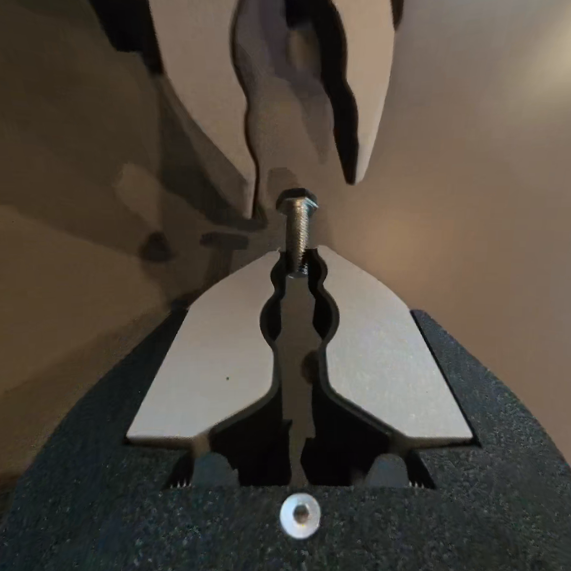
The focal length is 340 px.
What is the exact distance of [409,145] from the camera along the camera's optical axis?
22.1 centimetres

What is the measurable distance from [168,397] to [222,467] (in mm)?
20

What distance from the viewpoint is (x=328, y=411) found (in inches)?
2.74

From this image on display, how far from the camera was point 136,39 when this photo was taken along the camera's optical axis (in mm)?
94

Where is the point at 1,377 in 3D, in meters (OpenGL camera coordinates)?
(-0.111, -0.036, -0.139)

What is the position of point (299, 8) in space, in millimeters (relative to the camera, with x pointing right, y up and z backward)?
(6, 110, -133)

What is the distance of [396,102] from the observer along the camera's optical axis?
0.727 ft

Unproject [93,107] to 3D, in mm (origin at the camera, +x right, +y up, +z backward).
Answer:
(-89, 83, -161)

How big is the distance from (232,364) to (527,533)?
0.059 meters

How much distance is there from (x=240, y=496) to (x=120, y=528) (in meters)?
0.017

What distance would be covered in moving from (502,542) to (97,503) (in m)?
0.060

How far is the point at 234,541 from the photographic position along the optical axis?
4.6 centimetres

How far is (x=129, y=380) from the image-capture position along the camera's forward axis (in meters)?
0.075

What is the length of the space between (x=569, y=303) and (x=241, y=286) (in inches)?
11.04

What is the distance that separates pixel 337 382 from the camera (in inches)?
2.85

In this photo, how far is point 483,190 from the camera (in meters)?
0.239

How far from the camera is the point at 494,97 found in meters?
0.255

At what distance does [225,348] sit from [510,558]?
0.062 meters
